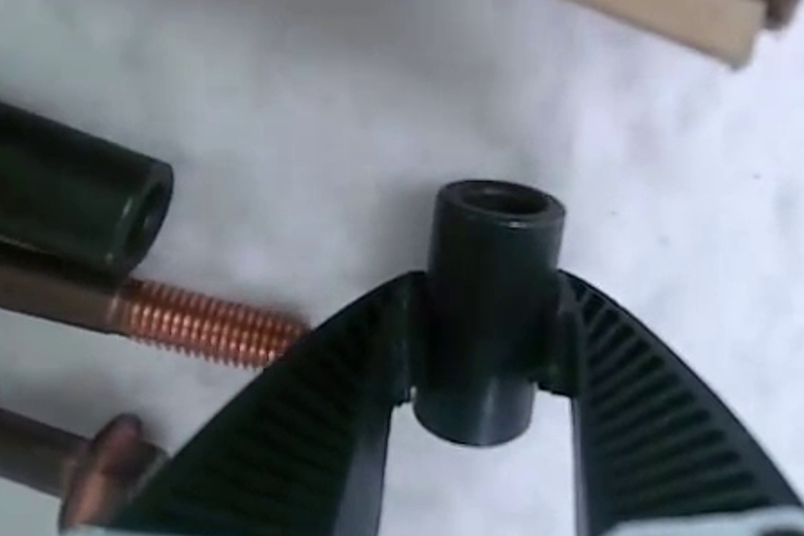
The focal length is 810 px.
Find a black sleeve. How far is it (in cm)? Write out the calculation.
Pixel: (494, 257)
Edge pixels: (469, 445), (515, 182)
Span in the image = sqrt((515 - 469)^2 + (445 - 182)^2) = 267 px
True span ≈ 3.9 cm
Distance = focal length * true span / span in the image = 810 * 3.9 / 267 = 11.8 cm
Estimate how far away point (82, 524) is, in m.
0.118
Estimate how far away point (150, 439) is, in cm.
13.7
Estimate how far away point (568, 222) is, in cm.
12.4
